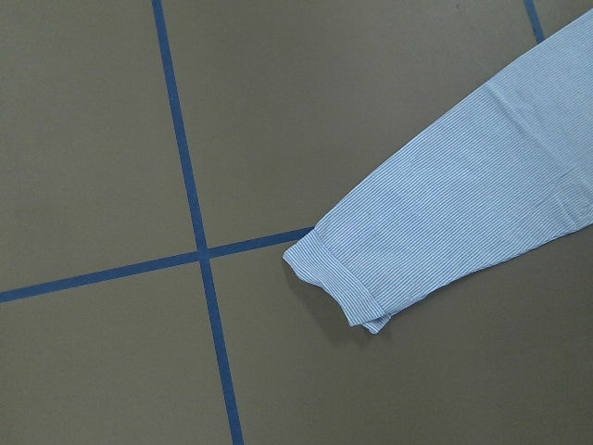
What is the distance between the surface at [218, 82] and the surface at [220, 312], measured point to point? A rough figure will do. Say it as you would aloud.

twenty-three centimetres

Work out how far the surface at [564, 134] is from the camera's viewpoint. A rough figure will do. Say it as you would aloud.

forty-five centimetres

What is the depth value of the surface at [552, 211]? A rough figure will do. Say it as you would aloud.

forty-four centimetres

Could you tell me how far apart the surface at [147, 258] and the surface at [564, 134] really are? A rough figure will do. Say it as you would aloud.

forty-five centimetres

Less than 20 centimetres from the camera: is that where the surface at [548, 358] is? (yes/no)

no

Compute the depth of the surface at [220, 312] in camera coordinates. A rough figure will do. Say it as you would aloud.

forty-one centimetres

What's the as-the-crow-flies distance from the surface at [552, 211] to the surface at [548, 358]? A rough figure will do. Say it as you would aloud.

fifteen centimetres

